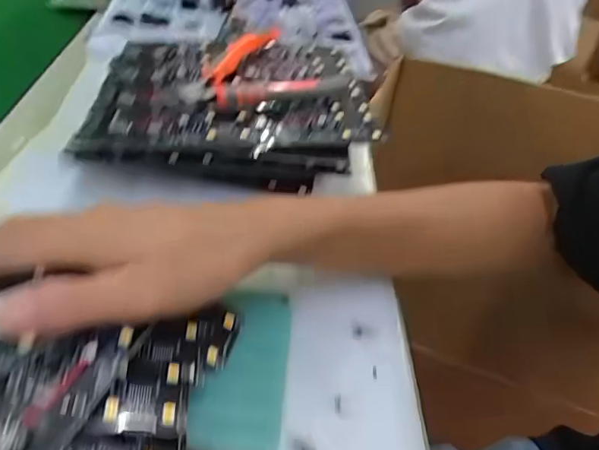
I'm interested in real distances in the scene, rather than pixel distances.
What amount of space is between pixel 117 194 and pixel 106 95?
86 millimetres

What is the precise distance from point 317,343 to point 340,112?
19.2cm

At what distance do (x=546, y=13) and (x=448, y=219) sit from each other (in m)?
0.840

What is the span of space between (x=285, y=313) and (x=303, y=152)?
0.406ft

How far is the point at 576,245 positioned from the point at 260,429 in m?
0.234

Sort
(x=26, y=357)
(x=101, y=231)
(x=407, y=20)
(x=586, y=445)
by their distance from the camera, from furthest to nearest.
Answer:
(x=407, y=20) > (x=586, y=445) > (x=101, y=231) > (x=26, y=357)

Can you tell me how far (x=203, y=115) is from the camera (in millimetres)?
354

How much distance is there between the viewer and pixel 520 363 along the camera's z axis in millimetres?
600

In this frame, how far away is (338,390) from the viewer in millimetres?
258

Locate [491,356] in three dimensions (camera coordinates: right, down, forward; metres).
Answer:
(0.249, 0.170, 0.606)

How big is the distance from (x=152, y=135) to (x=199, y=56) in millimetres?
129

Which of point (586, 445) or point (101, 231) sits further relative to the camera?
point (586, 445)

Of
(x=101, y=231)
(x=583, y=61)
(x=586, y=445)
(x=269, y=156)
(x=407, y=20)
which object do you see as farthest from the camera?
(x=583, y=61)

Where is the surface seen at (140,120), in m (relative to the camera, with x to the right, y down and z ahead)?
(-0.118, -0.077, 0.337)

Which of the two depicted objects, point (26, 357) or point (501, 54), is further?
point (501, 54)

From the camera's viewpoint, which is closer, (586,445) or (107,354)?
(107,354)

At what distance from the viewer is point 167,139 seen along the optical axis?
0.333m

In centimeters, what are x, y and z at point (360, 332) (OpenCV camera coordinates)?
(3.9, 6.9, 29.5)

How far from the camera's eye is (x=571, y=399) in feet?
1.933

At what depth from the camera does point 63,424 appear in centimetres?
17.8

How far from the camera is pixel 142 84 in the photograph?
1.241 ft

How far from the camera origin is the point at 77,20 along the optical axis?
66.8 cm

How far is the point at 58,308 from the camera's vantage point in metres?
0.197
